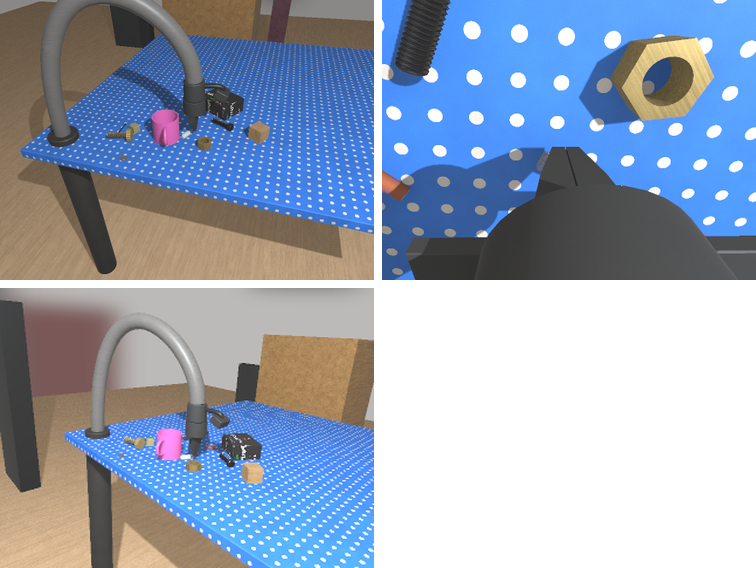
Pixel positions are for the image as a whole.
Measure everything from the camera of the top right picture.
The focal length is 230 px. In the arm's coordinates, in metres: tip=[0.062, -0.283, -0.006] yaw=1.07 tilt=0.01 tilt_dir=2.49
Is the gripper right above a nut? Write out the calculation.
Nut: at (679, 81)
Where the gripper would land: (561, 137)
Offset right in the image ≈ 0.060 m
Offset up in the image ≈ 0.038 m
Image right, in the arm's axes = (cos(yaw), sin(yaw)) = (cos(1.07), sin(1.07)) = (0.480, 0.877)
Image up, in the arm's axes = (-sin(yaw), cos(yaw)) = (-0.877, 0.480)
Move = offset right · image right + offset up · image up = 0.060 · (0.480, 0.877) + 0.038 · (-0.877, 0.480) = (-0.005, 0.071) m
Target = tip + move = (0.062, -0.283) + (-0.005, 0.071) = (0.057, -0.212) m
Distance to move = √((-0.005)² + 0.071²) = 0.071 m
Lined up (within 0.02 m)? 0.071 ≥ 0.02, so no
